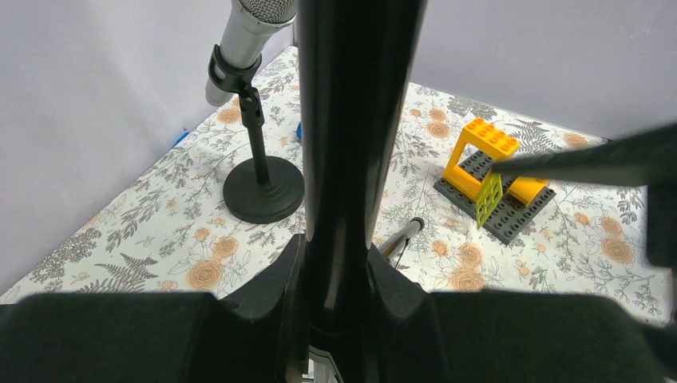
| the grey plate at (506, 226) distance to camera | 46 cm. |
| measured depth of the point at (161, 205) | 46 cm. |
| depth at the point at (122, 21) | 40 cm. |
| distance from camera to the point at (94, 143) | 42 cm. |
